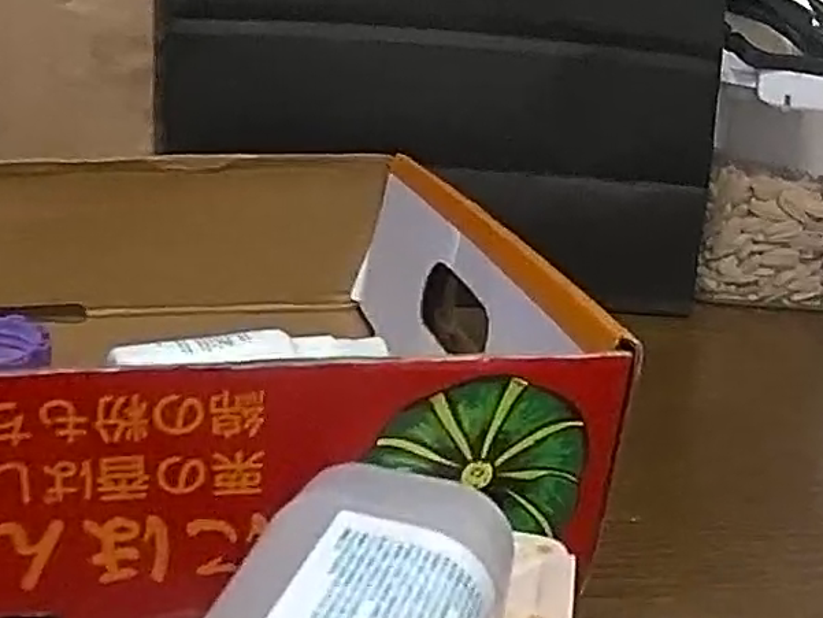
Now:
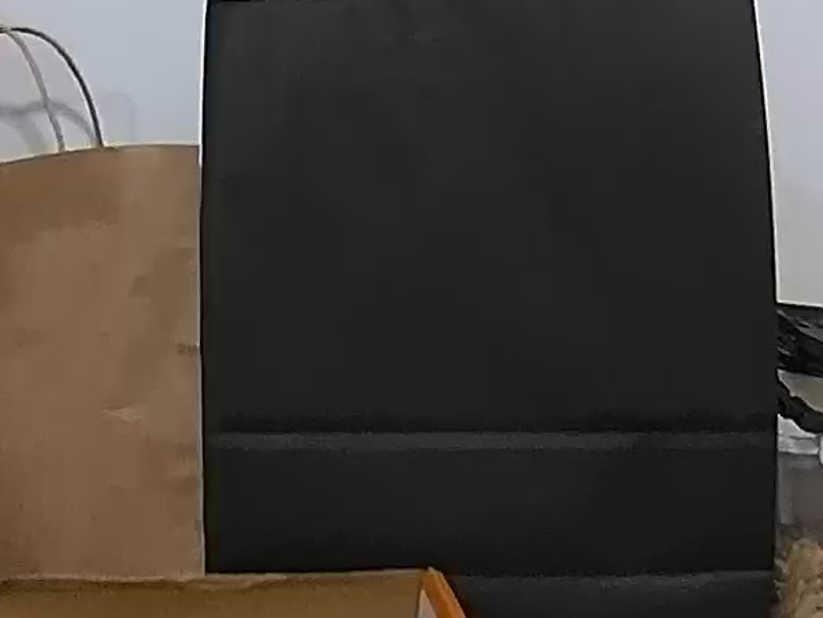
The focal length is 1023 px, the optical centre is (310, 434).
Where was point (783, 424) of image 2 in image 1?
[727, 56]
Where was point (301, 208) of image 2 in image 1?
out of view
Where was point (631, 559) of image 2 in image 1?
[581, 162]
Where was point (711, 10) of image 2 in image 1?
out of view
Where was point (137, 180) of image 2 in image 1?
out of view
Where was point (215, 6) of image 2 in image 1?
out of view
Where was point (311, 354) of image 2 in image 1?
out of view
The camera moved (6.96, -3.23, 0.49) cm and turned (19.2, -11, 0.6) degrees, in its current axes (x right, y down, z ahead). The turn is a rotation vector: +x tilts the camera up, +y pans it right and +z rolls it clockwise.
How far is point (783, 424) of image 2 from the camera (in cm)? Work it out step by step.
In image 1: (727, 56)
Lens distortion: too large to triangulate
Depth ≈ 42.2 cm
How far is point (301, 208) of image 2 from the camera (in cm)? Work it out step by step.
In image 1: out of view, so can't triangulate
Depth ≈ 44.1 cm
